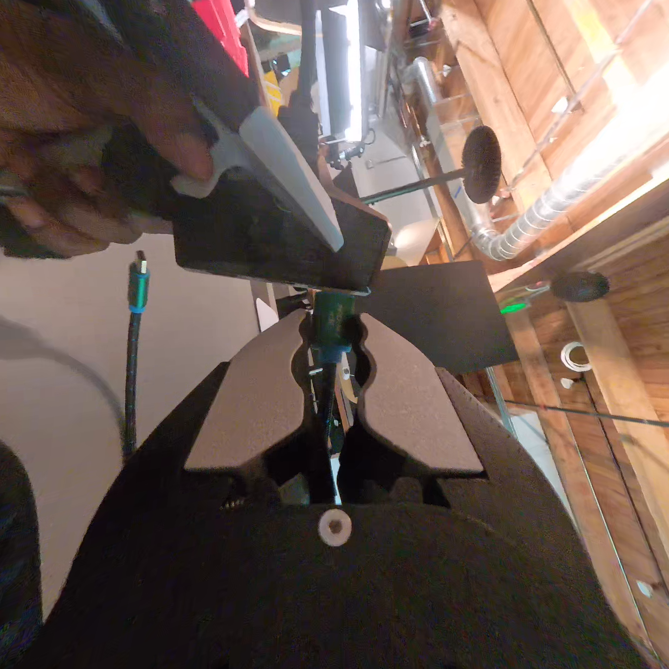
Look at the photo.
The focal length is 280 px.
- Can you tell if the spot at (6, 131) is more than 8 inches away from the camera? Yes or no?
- no
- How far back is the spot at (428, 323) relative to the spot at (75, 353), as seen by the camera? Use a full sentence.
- In this image, the spot at (428, 323) is behind the spot at (75, 353) by roughly 19.2 inches.
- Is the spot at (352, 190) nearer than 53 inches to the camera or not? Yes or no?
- no
